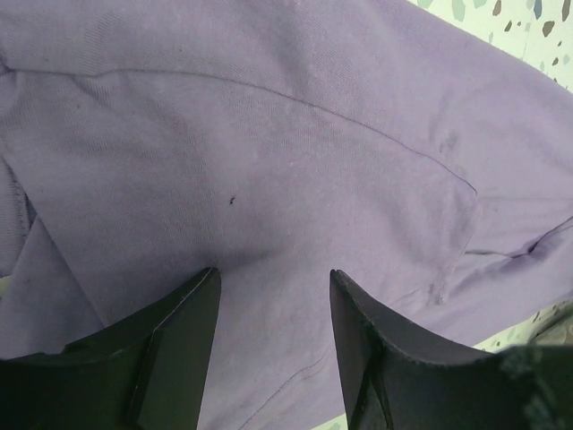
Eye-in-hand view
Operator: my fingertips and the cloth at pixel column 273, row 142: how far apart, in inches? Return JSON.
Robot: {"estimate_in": 2.3}
